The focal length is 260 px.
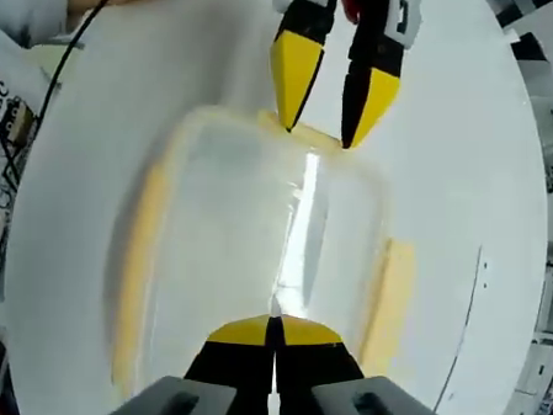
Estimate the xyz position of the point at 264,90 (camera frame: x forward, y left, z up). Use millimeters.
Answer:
(215, 11, 104)

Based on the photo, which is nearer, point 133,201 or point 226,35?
point 133,201

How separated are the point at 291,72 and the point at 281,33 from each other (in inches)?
0.78

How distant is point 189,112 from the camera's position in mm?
191

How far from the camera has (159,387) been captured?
5.1 centimetres

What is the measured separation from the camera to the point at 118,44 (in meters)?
0.174

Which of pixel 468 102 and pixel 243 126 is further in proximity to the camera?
pixel 468 102

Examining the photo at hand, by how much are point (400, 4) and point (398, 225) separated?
0.674 feet

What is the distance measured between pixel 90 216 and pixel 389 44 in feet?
0.750

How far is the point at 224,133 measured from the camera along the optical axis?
0.199 m

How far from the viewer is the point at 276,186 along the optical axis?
0.684 ft

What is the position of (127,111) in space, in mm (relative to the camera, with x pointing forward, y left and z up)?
(175, 120, 77)

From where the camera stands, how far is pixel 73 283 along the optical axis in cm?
14.8

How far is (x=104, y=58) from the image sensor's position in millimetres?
169

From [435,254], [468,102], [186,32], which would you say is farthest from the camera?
[468,102]

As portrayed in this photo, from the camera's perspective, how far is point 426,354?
25.2 centimetres

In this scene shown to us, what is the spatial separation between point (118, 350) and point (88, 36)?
288mm

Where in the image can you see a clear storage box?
(251, 237)
